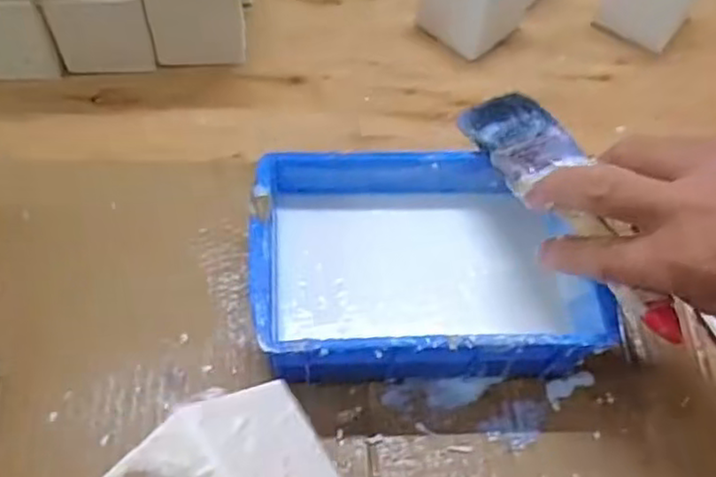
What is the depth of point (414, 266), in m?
0.389
